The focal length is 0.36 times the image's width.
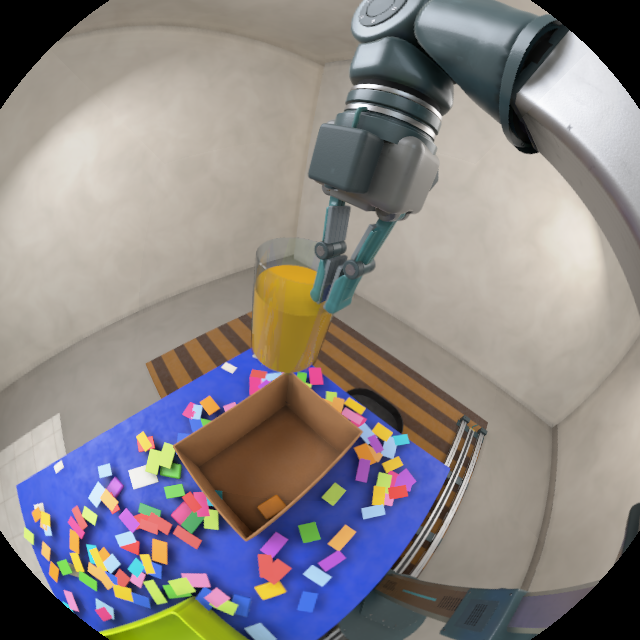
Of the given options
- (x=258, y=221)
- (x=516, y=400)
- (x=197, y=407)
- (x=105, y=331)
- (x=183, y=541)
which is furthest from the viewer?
(x=258, y=221)

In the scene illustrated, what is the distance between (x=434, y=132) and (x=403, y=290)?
2267 millimetres

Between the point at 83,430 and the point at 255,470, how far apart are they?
1.542m

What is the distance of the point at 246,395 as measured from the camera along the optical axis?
2.234ft

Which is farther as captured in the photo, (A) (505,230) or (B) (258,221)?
(B) (258,221)

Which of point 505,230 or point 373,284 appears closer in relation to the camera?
point 505,230

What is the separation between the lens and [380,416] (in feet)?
4.794

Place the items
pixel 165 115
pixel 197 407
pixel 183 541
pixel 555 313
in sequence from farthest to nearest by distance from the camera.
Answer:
pixel 555 313
pixel 165 115
pixel 197 407
pixel 183 541

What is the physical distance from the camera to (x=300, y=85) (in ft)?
5.234

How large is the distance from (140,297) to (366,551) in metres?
2.490

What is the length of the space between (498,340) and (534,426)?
1.048 metres

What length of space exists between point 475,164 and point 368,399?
6.685 feet

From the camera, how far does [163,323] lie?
1779mm

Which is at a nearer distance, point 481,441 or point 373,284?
point 481,441

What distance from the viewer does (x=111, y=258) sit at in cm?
136.5

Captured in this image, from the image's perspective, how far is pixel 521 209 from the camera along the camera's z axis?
1.149 m

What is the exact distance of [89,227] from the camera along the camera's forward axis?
3.499 feet

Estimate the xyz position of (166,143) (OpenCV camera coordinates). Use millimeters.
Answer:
(-1258, -1446, 1195)

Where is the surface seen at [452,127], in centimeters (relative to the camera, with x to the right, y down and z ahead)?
(108.4, -157.5, 119.4)

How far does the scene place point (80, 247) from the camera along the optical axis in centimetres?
107.1

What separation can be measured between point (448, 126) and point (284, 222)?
2189 millimetres

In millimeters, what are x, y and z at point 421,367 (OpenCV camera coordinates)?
(904, 423, 1891)

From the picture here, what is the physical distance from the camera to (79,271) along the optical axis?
1.146 metres
